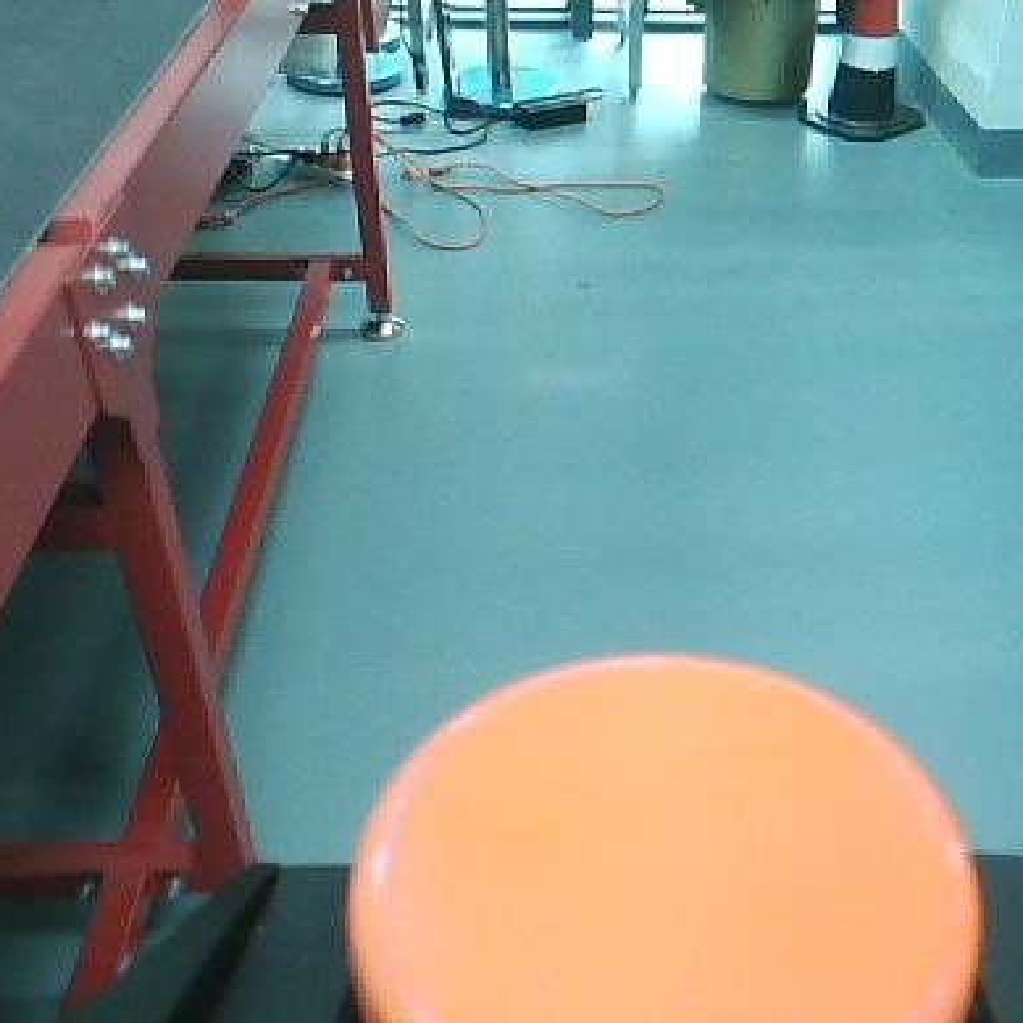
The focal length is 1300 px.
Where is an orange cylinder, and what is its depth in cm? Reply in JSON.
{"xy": [669, 908], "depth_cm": 9.5}
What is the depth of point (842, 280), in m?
2.540
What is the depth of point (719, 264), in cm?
258.1
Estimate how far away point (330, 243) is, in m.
2.605
